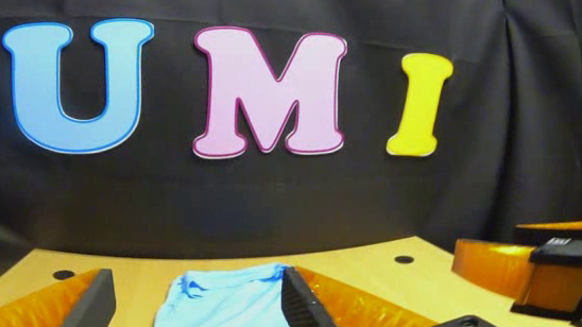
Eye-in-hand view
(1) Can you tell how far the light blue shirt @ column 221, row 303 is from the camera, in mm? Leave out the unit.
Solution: 621
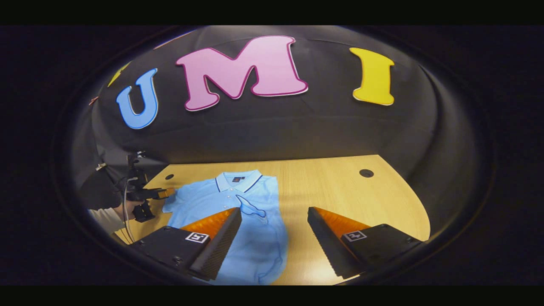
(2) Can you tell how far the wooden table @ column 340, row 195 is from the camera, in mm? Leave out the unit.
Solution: 347
